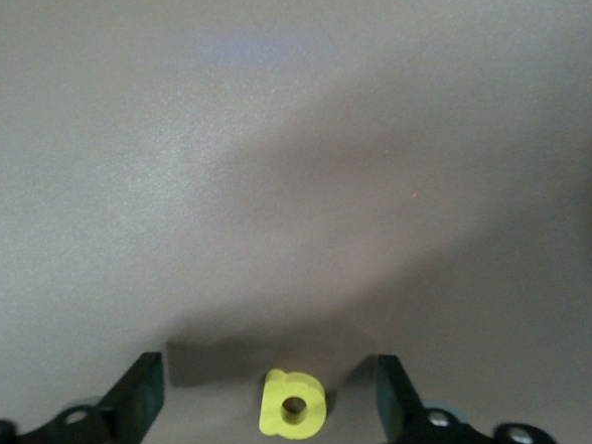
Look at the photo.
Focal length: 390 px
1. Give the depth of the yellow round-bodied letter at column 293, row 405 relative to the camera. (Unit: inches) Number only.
6.1
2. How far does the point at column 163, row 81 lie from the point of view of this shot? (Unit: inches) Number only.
5.4
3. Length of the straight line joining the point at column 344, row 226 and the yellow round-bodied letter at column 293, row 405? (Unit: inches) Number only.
3.0
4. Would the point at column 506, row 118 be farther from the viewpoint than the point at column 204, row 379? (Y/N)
N
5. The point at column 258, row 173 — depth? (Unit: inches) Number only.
5.6
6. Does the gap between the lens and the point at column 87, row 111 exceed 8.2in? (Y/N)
N
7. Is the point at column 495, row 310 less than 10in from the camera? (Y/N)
Y
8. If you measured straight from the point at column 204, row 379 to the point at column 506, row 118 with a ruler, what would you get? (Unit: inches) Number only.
5.9
